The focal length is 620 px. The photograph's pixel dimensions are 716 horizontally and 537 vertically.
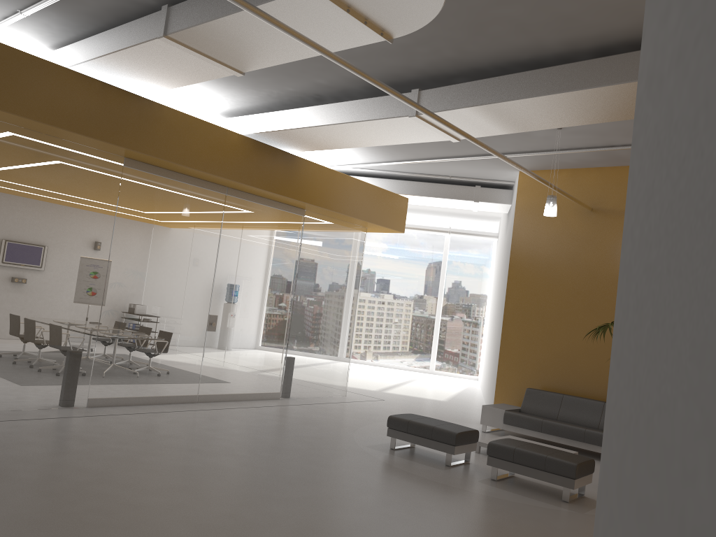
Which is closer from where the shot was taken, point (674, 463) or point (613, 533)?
point (674, 463)

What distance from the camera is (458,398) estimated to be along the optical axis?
1383 cm

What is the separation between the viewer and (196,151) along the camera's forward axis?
8.43m

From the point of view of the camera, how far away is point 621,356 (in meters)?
2.80

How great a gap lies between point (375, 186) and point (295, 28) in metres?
6.00

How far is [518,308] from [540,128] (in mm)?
4306

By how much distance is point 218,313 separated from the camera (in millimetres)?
9488

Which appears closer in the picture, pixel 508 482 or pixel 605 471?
pixel 605 471

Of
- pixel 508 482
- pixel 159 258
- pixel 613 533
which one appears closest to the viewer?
pixel 613 533

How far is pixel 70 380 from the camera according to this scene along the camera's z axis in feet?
25.5

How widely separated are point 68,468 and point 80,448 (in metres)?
0.68

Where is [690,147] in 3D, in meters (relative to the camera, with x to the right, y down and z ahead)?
(1.18, -0.43, 2.21)

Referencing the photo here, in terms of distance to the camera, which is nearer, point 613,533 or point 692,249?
point 692,249

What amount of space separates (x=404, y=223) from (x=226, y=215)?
3990mm

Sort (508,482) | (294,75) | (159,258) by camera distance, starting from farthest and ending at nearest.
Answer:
1. (159,258)
2. (294,75)
3. (508,482)

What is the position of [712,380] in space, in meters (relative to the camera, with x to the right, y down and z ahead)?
(1.03, 0.32, 1.79)

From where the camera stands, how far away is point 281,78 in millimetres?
7990

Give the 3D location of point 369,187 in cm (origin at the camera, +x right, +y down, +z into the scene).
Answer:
(21, -147, 1132)

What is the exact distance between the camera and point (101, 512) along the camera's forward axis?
446 centimetres

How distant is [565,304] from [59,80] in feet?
26.4

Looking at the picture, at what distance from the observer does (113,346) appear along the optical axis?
8.20m

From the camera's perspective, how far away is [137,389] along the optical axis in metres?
8.51

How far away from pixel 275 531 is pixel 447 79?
5275mm
